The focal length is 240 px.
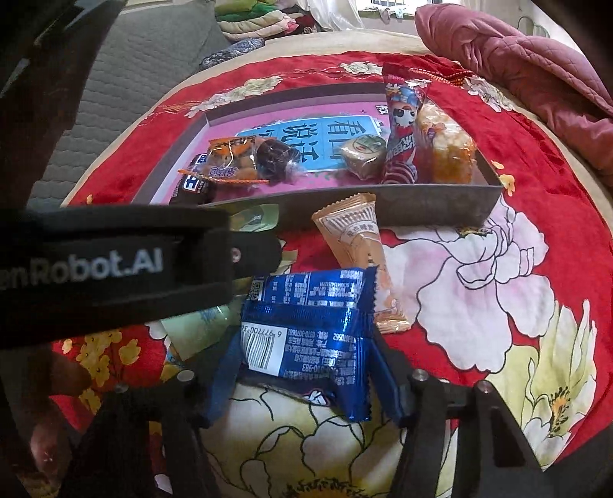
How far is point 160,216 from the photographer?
35mm

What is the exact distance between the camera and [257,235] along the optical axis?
0.329ft

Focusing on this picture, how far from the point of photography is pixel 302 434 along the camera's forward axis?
87 millimetres

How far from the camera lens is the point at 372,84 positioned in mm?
231

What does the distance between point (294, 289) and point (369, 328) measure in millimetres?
38

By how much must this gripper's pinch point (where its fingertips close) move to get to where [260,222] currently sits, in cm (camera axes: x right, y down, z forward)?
(-2.7, -6.4, 0.8)

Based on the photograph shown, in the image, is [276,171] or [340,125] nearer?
[276,171]

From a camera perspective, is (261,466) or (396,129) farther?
(396,129)

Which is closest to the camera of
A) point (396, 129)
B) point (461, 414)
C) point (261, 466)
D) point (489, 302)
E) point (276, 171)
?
point (461, 414)

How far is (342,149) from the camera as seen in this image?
6.42 inches

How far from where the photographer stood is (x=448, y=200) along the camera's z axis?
4.87 inches

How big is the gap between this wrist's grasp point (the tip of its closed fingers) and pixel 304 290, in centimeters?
3.5

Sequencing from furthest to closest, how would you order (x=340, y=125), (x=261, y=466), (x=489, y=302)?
(x=340, y=125), (x=489, y=302), (x=261, y=466)

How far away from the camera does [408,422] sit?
59 millimetres

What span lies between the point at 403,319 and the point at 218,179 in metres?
0.159

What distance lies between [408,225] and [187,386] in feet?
0.504

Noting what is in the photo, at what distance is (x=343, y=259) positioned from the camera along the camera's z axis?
0.392ft

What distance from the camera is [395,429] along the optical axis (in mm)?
82

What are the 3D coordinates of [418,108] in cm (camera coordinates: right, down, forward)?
(7.8, -10.9, 12.0)

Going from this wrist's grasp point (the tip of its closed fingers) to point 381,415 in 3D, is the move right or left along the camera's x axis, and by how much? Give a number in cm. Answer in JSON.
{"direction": "right", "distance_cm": 3.4}

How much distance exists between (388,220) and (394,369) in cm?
9.8

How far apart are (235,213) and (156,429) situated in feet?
0.457

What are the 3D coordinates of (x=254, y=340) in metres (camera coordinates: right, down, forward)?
(-0.022, 0.033, 0.103)

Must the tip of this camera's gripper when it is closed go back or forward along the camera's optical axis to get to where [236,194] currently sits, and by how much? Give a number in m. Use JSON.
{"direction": "forward", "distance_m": 0.058}

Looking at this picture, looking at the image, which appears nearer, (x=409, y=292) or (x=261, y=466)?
(x=261, y=466)

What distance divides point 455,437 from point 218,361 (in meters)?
0.113

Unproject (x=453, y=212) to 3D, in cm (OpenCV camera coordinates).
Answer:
(10.0, -3.8, 13.1)
